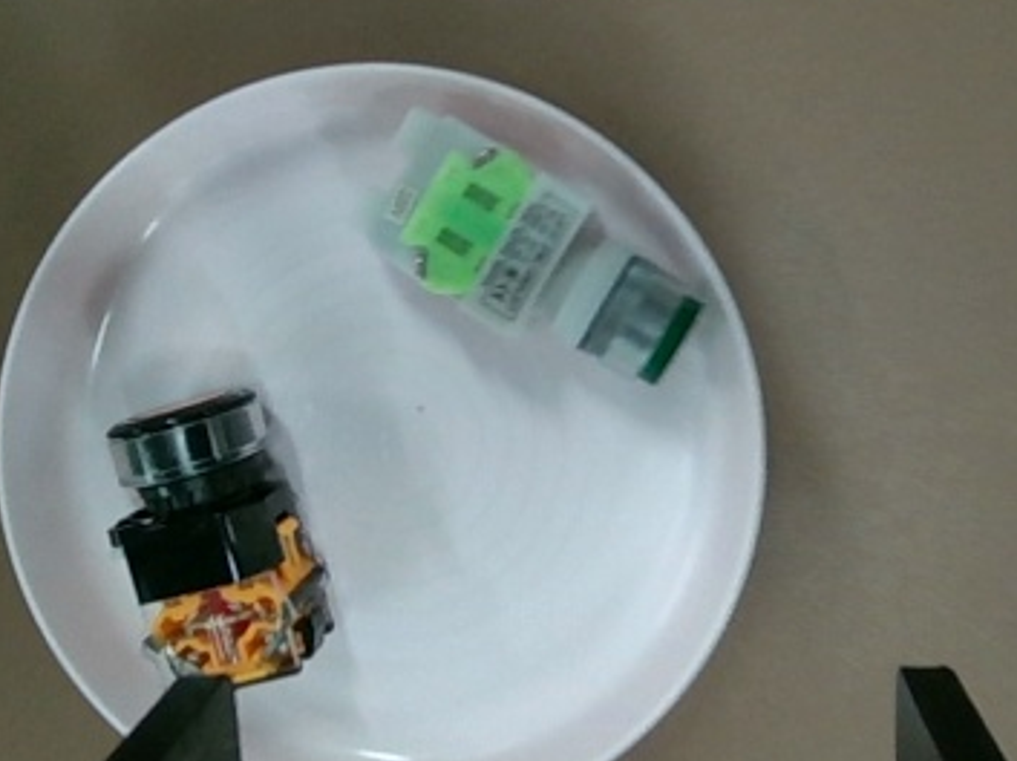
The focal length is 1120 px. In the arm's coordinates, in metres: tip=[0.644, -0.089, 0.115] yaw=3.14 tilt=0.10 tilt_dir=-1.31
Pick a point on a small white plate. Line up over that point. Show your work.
Small white plate: at (534, 523)
Spot straight below the gripper: (606, 515)
Offset right in the image ≈ -0.018 m
Offset up in the image ≈ -0.002 m
Image right, in the arm's axes = (cos(yaw), sin(yaw)) = (cos(3.14), sin(3.14)) = (-1.000, 0.002)
Image up, in the arm's axes = (-sin(yaw), cos(yaw)) = (-0.002, -1.000)
Move = offset right · image right + offset up · image up = -0.018 · (-1.000, 0.002) + (-0.002) · (-0.002, -1.000) = (0.018, 0.002) m
Target = tip + move = (0.644, -0.089) + (0.018, 0.002) = (0.662, -0.087) m
Length of the move = √(0.018² + 0.002²) = 0.018 m
Lined up already (within 0.02 m)? 0.018 < 0.02, so yes
